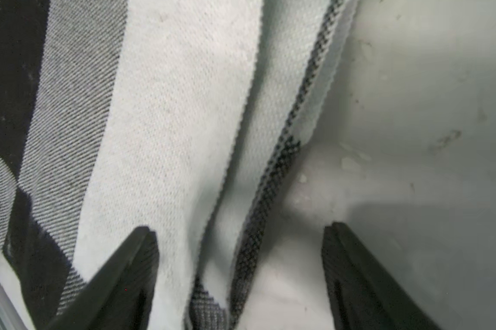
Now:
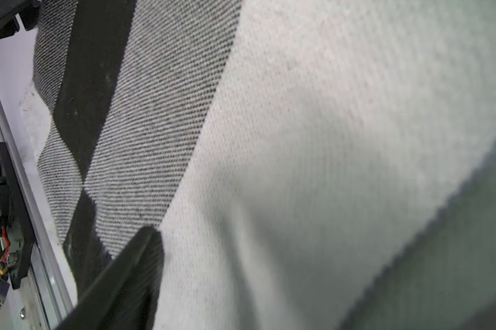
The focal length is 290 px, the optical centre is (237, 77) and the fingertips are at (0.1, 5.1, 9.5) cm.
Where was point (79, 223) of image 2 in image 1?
[17, 220]
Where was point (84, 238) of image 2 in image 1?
[23, 231]
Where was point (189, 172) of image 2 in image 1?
[107, 130]
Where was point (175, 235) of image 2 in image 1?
[101, 186]
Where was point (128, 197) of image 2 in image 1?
[59, 174]
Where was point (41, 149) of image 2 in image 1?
out of view
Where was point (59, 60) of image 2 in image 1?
out of view
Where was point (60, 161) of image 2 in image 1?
out of view
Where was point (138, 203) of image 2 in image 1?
[68, 175]
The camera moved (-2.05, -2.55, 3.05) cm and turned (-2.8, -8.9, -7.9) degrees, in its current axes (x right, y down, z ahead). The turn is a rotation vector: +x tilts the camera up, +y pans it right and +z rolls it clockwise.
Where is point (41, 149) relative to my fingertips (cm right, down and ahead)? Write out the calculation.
In image 1: out of view, so can't triangulate
Estimated depth ~ 25.2 cm
Right of the camera ~ -17.1 cm
Down from the camera ~ 5.9 cm
From the fingertips = (right, down, depth) - fingertips = (-17.1, 5.9, 25.2) - (0.1, 5.1, 9.5) = (-17.2, 0.8, 15.7) cm
Between the fingers? no
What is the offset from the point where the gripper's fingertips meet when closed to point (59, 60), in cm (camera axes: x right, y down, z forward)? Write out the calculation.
In image 1: out of view, so can't triangulate
Estimated depth ~ 23.1 cm
Right of the camera = (x - centre x) * depth / focal length = (59 - 237) * 23.1 / 290 = -14.2 cm
Down from the camera = (y - centre y) * depth / focal length = (60 - 77) * 23.1 / 290 = -1.4 cm
From the fingertips = (right, down, depth) - fingertips = (-14.2, -1.4, 23.1) - (0.1, 5.1, 9.5) = (-14.3, -6.5, 13.6) cm
Between the fingers? no
